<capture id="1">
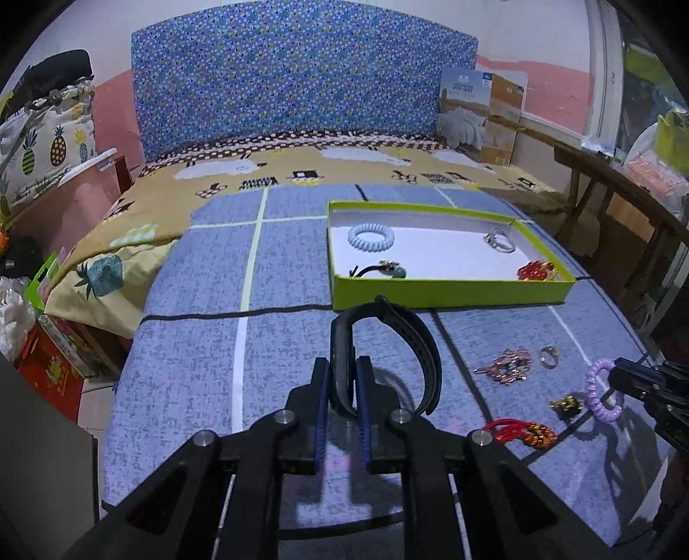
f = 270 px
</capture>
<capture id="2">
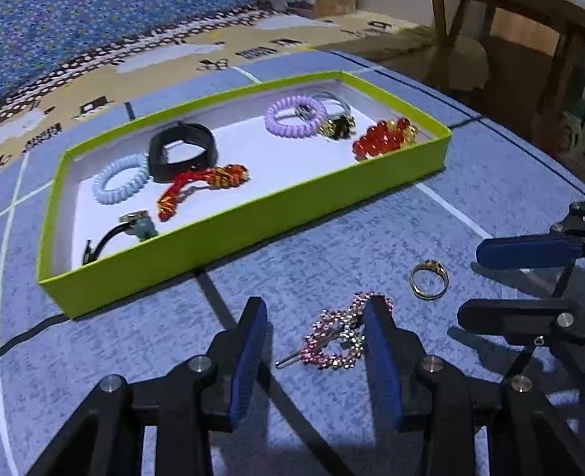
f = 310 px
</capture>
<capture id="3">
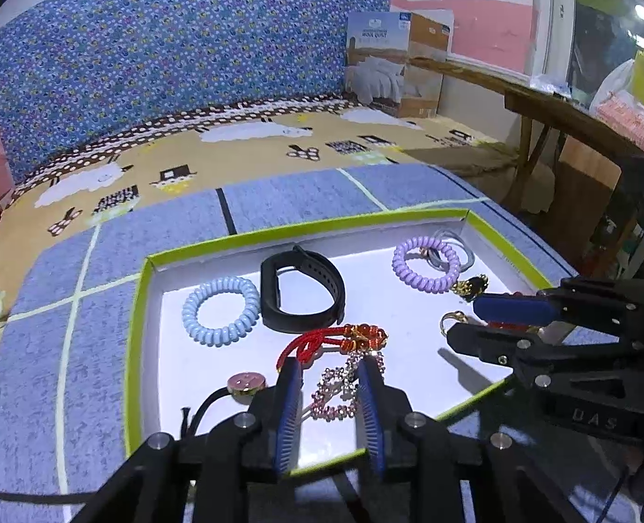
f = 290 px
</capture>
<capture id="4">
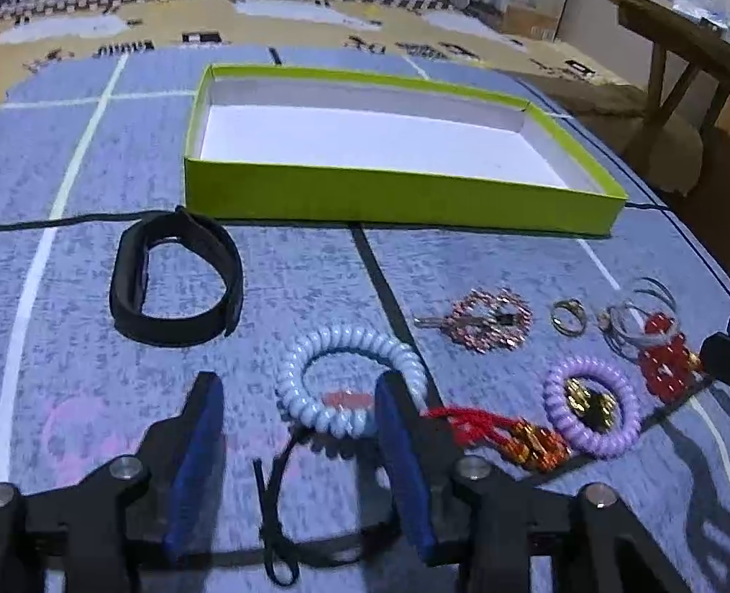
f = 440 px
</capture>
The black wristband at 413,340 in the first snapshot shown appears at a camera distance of thirteen centimetres.
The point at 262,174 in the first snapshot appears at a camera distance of seventy centimetres.
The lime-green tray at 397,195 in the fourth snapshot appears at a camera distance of twenty-two centimetres.
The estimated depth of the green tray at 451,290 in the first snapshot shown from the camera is twenty-one centimetres.
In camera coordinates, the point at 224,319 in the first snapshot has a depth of twenty centimetres.
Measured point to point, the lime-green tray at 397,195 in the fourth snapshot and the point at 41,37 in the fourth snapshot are eighty-four centimetres apart.
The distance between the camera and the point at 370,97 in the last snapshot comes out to thirty-three centimetres.
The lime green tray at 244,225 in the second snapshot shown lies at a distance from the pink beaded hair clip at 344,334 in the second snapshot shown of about seven centimetres.
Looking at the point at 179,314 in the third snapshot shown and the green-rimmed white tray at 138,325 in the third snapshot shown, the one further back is the point at 179,314 in the third snapshot shown.
